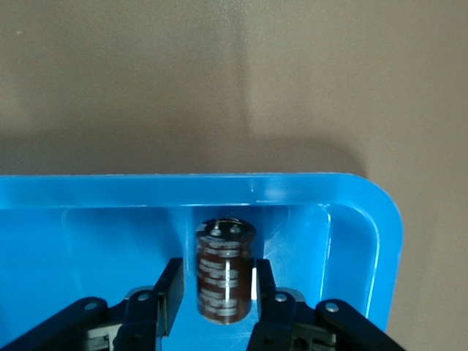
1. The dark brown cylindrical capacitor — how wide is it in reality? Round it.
1 inch
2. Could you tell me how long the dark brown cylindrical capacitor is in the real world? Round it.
2 inches
